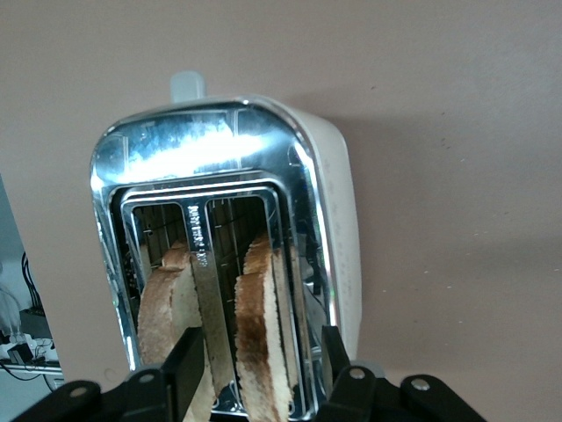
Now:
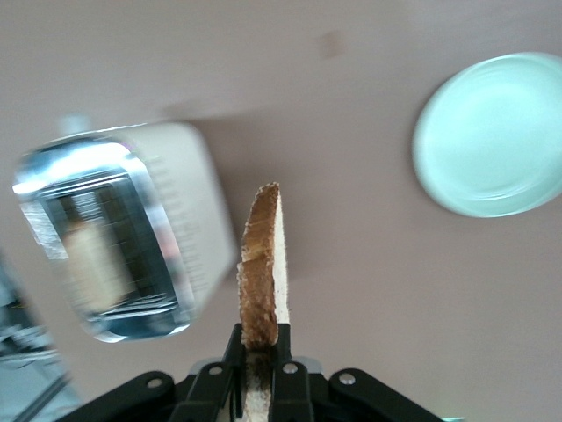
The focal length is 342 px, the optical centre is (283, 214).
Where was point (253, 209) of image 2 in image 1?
moved
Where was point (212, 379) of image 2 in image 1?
on the gripper
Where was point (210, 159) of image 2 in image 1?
[349, 178]
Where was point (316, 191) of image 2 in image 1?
[508, 244]
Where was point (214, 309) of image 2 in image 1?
hidden
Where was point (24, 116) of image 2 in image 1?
[100, 92]
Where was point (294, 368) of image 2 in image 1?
on the gripper
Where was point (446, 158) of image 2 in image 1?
out of view
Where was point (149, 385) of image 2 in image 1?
on the gripper
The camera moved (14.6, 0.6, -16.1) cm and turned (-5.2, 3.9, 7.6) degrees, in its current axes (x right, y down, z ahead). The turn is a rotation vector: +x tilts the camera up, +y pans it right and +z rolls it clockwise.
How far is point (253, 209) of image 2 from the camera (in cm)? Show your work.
In image 1: it moved, so can't triangulate
Depth by eye ≈ 16.1 cm
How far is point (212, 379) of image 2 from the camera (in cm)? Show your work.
In image 1: it moves with the camera, so can't triangulate
Depth by eye ≈ 11.2 cm
